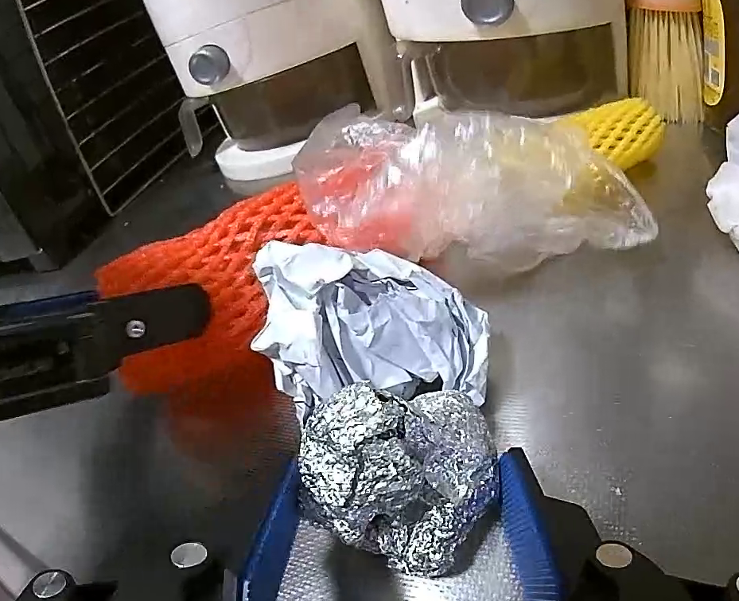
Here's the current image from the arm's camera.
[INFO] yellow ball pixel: no yellow ball in view
[INFO] depth of the point at (49,31) (m): 0.277
[INFO] the crumpled paper ball at pixel (375,321) depth (from camera) (m): 0.128
[INFO] crumpled foil ball pixel: (398,481)
[INFO] the point at (8,217) vs the point at (466,385) farther: point at (8,217)
